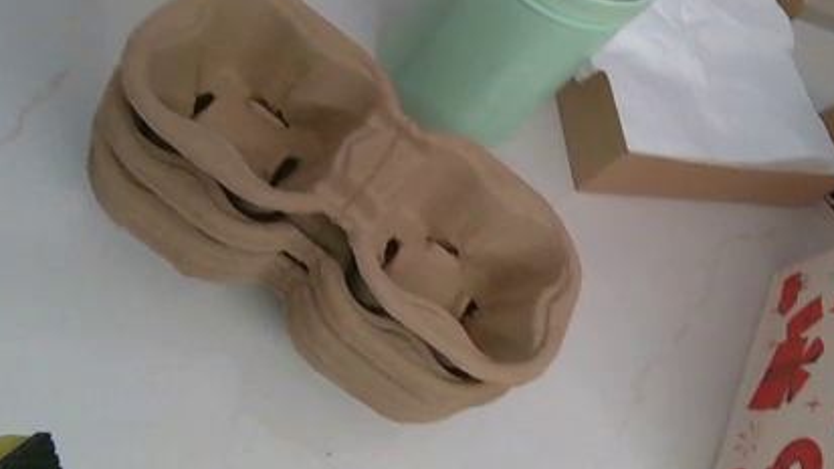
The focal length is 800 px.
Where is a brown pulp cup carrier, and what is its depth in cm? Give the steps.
Location: (366, 193)
Opposite edges: (126, 48), (546, 367)
Apparent size = sqrt((546 - 126)^2 + (367 - 48)^2) = 527 px
Real size: about 20.9 cm
Distance = focal length * real size / apparent size = 800 * 20.9 / 527 = 31.7 cm
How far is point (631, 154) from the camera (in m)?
0.476
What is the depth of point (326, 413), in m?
0.392
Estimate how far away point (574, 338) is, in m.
0.468
